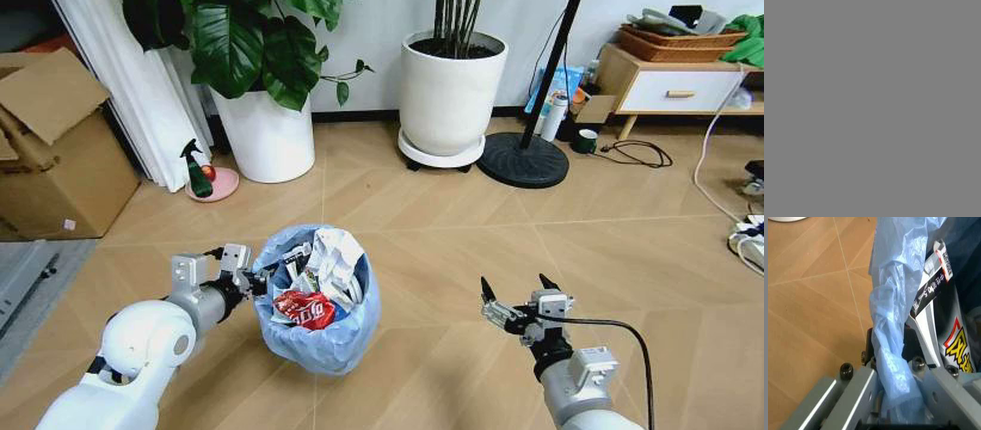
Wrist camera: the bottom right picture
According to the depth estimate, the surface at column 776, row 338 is 52 cm from the camera.
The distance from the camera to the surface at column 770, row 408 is 43 cm.
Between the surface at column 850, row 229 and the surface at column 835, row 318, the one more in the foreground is the surface at column 835, row 318.
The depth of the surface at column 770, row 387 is 45 cm.
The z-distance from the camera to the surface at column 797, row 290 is 61 cm.
